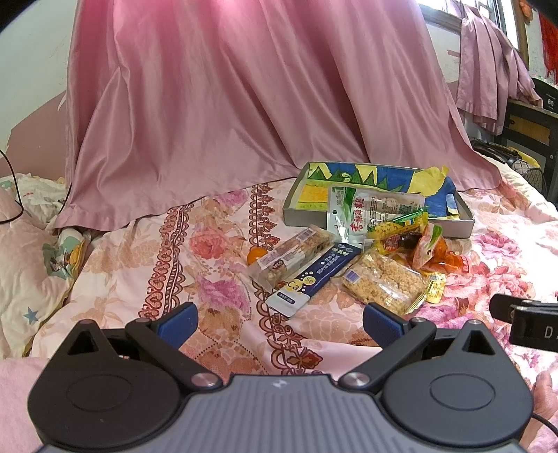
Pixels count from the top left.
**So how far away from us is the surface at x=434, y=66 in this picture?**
About 51.0 centimeters.

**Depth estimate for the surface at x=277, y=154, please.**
About 70.4 centimeters.

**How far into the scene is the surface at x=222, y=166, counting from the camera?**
About 66.0 centimeters.

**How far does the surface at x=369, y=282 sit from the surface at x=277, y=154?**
About 50.0 centimeters.

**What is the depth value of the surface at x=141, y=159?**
About 56.0 centimeters.

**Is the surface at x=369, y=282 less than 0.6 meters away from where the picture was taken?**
Yes.

